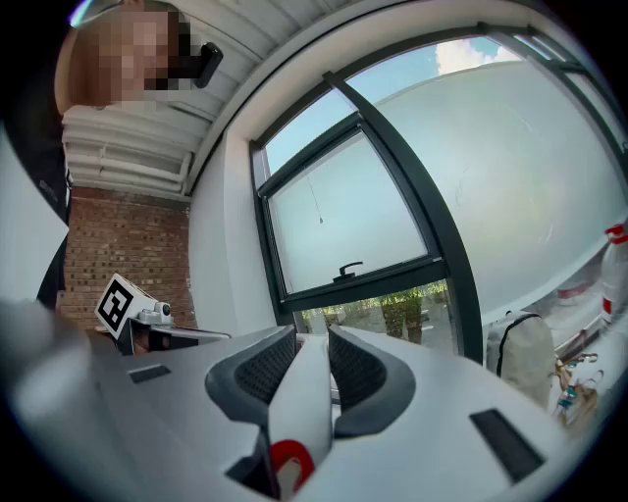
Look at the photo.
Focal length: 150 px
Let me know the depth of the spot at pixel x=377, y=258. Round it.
Its depth is about 64 cm.

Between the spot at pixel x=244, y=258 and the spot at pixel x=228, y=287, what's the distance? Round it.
About 20 cm.

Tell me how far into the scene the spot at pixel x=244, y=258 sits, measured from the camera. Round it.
About 84 cm from the camera.

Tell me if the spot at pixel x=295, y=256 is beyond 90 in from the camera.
no

